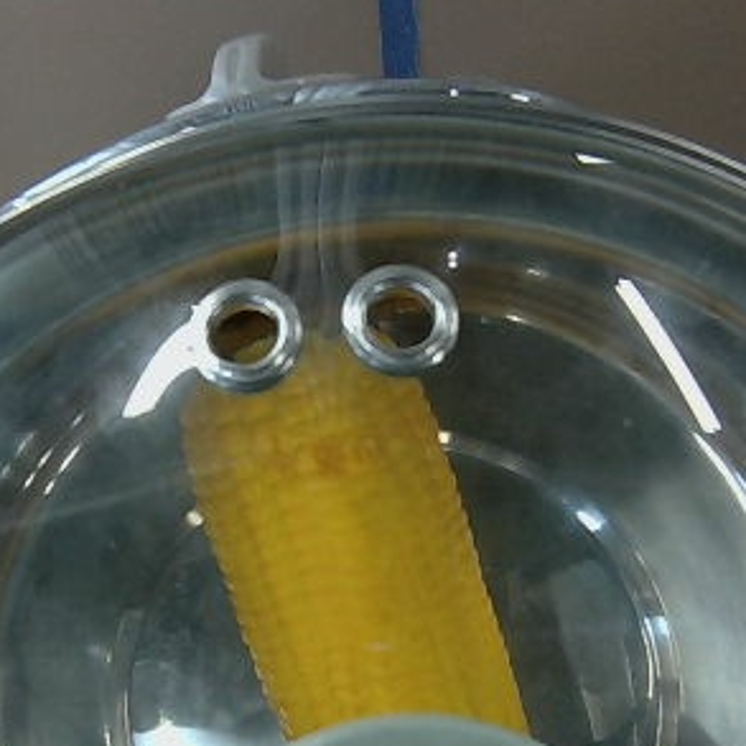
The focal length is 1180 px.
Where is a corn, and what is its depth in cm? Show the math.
Location: (327, 497)
Edges: (232, 596), (465, 522)
Span in the image = √((465 − 232)² + (596 − 522)²) = 244 px
Real span ≈ 4.8 cm
Depth = focal length × real span / span in the image = 1180 × 4.8 / 244 = 23.2 cm
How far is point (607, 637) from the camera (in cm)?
27.3
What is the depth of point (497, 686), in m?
0.23
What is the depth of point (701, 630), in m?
0.26
